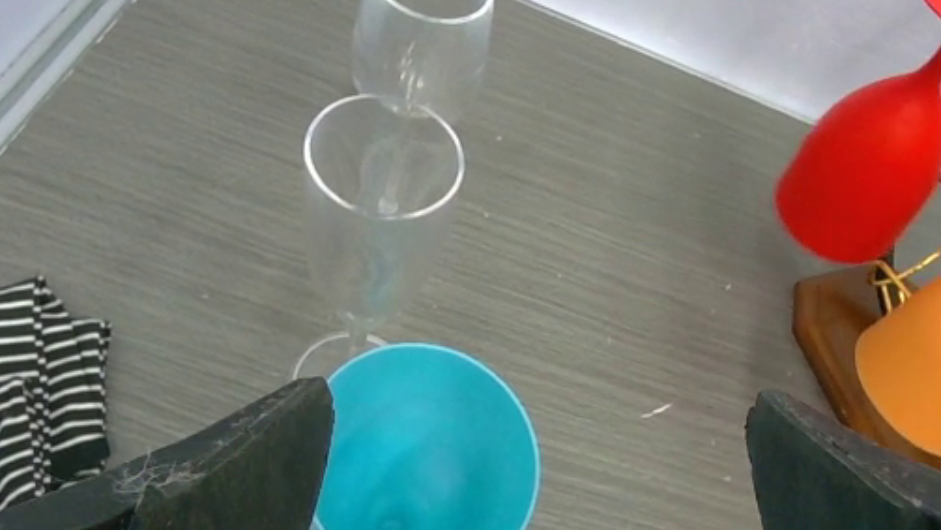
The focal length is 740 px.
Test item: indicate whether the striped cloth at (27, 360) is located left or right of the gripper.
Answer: left
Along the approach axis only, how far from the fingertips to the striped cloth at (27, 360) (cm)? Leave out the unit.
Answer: 13
